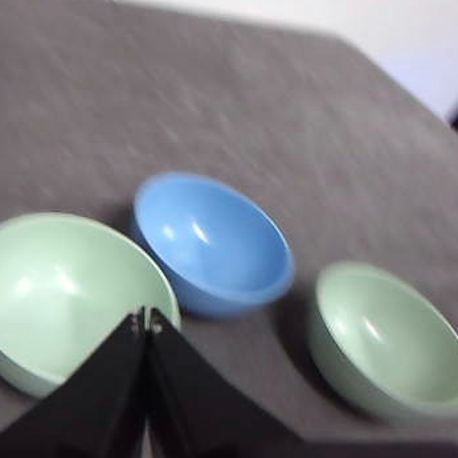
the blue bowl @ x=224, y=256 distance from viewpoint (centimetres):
52.7
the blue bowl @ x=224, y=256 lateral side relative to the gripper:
right
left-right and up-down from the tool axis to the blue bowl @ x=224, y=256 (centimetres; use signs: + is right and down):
[7.0, 15.3]
